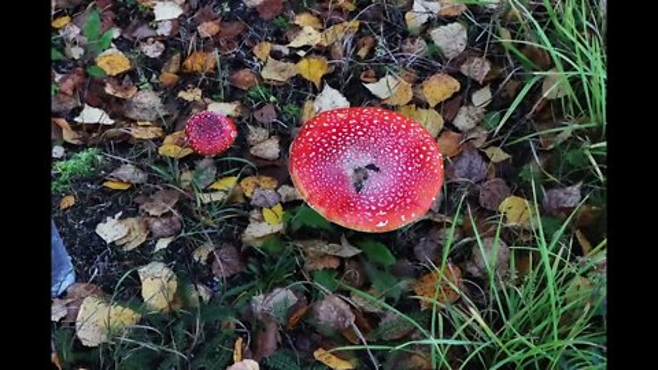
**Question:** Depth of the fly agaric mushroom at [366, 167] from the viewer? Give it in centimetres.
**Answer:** About 125.1 centimetres

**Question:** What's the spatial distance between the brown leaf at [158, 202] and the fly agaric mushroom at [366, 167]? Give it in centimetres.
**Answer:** About 20.2 centimetres

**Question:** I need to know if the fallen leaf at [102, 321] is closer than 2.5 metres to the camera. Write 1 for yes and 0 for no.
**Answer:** 1

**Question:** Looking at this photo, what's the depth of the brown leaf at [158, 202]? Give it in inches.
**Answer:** About 50.4 inches

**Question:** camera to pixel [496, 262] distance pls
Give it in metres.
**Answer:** About 1.248 metres

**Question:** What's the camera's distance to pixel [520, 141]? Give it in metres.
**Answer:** About 1.257 metres

